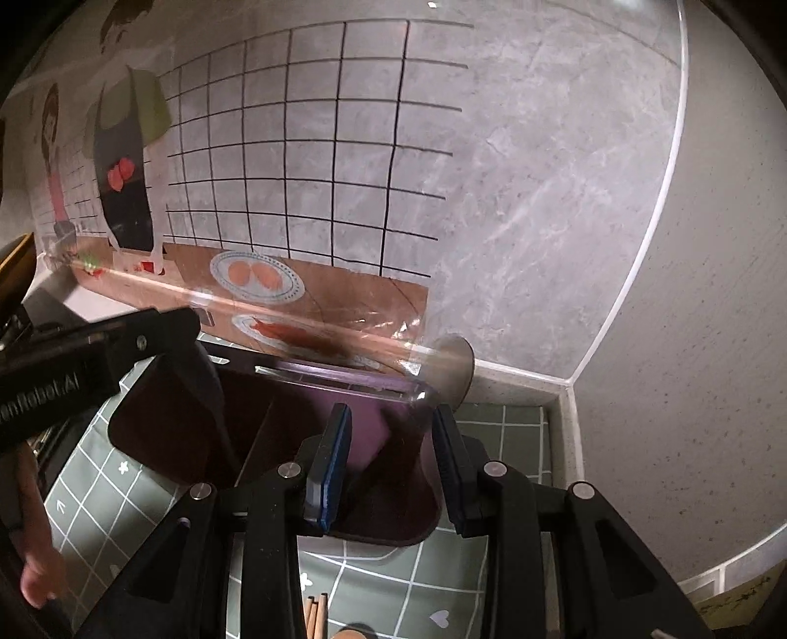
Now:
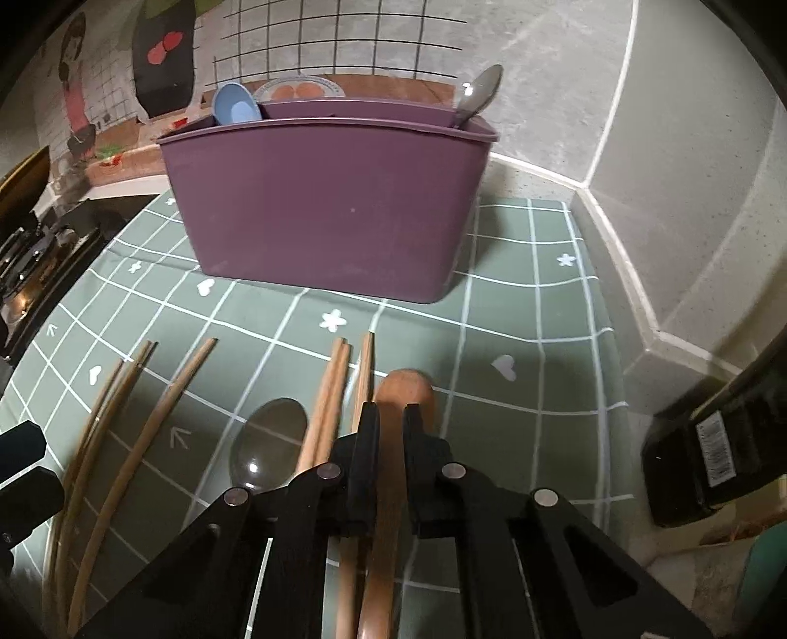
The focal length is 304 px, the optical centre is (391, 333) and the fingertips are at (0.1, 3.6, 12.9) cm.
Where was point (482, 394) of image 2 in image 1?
[419, 635]
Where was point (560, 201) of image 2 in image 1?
[538, 406]
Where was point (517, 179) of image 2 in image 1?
[494, 389]
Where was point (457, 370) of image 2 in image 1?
[400, 622]
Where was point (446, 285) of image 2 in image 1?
[401, 541]
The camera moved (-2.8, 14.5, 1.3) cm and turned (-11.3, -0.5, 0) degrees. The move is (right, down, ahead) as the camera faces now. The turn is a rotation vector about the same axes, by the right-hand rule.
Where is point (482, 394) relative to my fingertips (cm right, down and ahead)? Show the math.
Match in image 1: (419, 635)
Lens distortion: too large to triangulate
Depth by eye ≈ 14.9 cm
Right of the camera ≈ 4.7 cm
Down from the camera ≈ 3.1 cm
Offset = (right, down, depth) − fingertips = (4.7, 3.1, 14.9) − (0.1, 3.6, 12.9) = (4.6, -0.5, 2.0) cm
Is that point where the fingertips would close? no
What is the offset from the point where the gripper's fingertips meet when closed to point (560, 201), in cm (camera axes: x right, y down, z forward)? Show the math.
Match in image 1: (538, 406)
Lens distortion: too large to triangulate
Depth by eye ≈ 24.2 cm
Right of the camera ≈ 16.4 cm
Down from the camera ≈ -12.9 cm
Offset = (right, down, depth) − fingertips = (16.4, -12.9, 24.2) − (0.1, 3.6, 12.9) = (16.3, -16.5, 11.3) cm
Is that point where the fingertips would close? no
